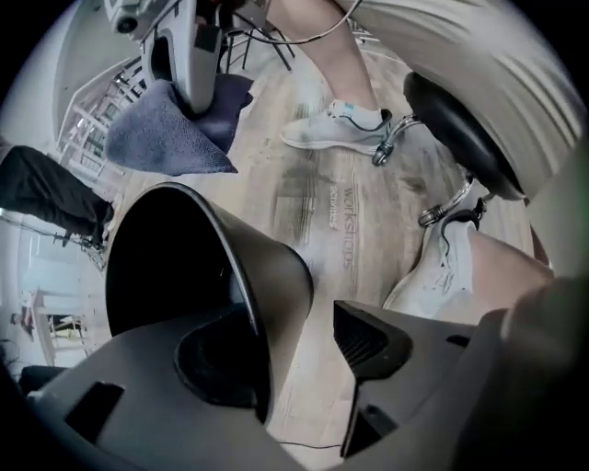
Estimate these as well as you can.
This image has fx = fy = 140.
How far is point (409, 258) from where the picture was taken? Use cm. Approximately 25.9 centimeters.
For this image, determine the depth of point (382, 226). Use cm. It's 28.5 centimeters away.
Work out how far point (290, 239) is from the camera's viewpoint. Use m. Estimated at 0.314 meters.
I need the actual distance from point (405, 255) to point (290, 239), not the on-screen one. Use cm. About 26.4 centimeters apart.
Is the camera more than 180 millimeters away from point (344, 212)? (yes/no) Yes.
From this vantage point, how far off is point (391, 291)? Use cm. Estimated at 25.1 centimeters.
